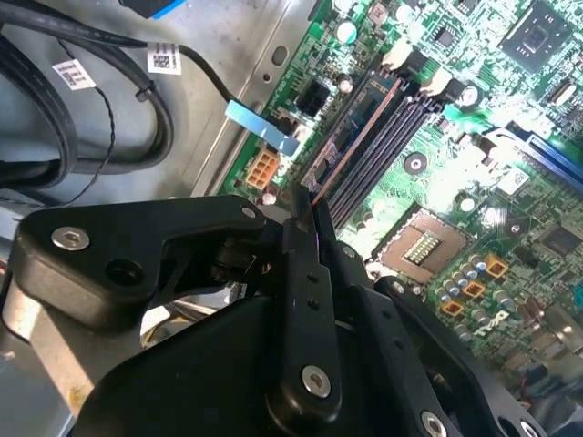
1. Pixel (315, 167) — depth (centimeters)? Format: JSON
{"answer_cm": 17.8}
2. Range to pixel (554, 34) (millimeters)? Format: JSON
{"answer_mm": 155}
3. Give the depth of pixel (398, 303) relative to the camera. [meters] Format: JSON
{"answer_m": 0.109}
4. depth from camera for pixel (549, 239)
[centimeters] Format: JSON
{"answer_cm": 20.7}
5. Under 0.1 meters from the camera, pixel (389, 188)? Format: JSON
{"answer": false}
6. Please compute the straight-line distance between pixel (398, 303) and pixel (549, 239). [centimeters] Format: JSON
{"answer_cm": 15.3}
